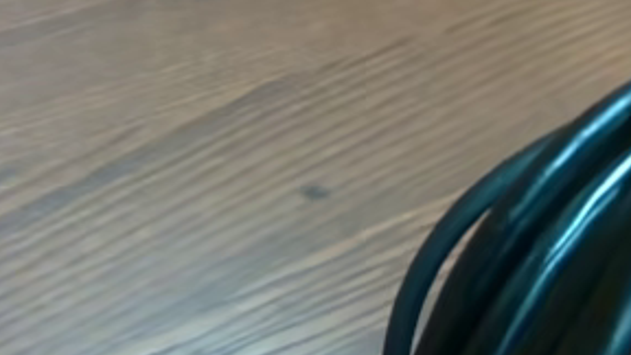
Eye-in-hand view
measured depth of point 561,84: 49.9 centimeters
lens-to-point 386,16 distance: 51.6 centimeters
point 502,312 compared to point 327,139, nearer: point 502,312
